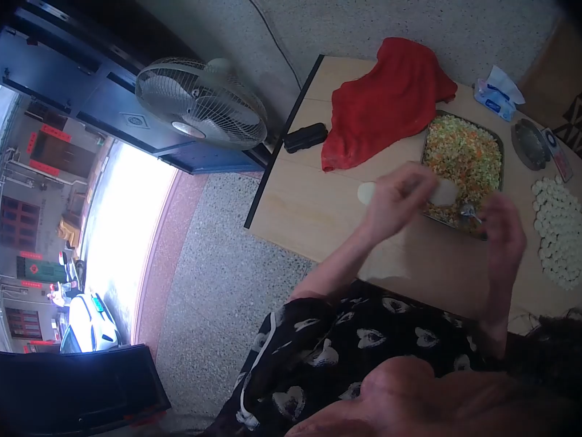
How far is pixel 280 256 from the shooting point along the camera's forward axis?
1.27m

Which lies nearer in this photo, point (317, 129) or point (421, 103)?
point (421, 103)

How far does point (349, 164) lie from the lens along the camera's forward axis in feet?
1.53

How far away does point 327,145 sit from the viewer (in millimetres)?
483

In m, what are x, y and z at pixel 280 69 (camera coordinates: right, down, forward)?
(-0.038, -0.558, 0.703)

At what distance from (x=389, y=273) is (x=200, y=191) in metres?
1.45

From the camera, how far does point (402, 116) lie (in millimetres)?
407

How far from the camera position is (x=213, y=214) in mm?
1474

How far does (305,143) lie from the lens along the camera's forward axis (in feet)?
1.65

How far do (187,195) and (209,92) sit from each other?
123.6cm

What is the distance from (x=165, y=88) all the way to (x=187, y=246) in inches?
50.95

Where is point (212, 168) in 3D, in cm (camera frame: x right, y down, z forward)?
(-55.3, -35.1, 148.5)

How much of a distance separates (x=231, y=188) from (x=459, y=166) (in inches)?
53.01

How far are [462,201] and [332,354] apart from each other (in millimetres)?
372

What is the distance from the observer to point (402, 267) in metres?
0.40

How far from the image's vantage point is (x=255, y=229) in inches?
20.74

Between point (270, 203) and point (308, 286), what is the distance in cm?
22.3

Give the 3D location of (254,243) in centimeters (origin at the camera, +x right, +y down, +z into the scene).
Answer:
(-22.2, 15.3, 134.0)

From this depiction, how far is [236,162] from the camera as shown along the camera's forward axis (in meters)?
1.32
